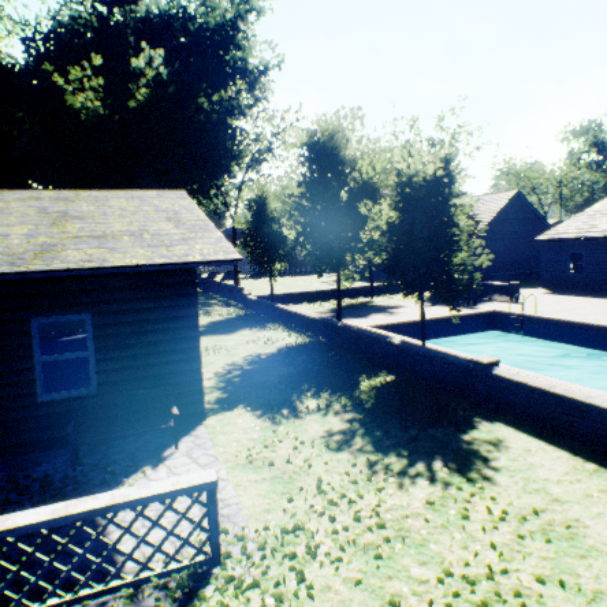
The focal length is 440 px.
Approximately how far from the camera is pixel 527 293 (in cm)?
2890

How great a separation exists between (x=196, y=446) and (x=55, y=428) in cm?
278

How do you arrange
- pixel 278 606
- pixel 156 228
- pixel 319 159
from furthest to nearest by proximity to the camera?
pixel 319 159
pixel 156 228
pixel 278 606

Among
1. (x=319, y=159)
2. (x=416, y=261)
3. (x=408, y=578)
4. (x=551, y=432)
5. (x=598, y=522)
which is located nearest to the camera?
(x=408, y=578)

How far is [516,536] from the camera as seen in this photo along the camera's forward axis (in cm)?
553

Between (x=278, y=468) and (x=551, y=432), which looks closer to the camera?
(x=278, y=468)

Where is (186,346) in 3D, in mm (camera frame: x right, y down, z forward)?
(-2486, 892, 9243)

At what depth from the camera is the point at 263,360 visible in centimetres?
1462

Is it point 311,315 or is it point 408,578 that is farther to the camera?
point 311,315

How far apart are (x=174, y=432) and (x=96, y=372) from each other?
195 centimetres

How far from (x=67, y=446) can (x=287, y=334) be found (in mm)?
11154

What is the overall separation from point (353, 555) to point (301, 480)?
5.97 feet

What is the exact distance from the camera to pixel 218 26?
45986 millimetres

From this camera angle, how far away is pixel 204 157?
40657 millimetres

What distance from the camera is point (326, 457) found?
25.3ft

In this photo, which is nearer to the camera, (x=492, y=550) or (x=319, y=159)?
(x=492, y=550)

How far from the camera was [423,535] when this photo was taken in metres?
5.61

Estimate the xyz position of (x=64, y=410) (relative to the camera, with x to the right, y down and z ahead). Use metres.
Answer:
(-4.64, 2.06, 8.48)

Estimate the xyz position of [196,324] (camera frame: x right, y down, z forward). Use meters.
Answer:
(-2.30, 0.43, 9.28)

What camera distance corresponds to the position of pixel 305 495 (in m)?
6.44

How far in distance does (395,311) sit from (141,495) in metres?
20.5

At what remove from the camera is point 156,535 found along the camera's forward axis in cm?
579

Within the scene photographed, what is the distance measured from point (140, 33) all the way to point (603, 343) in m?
48.3
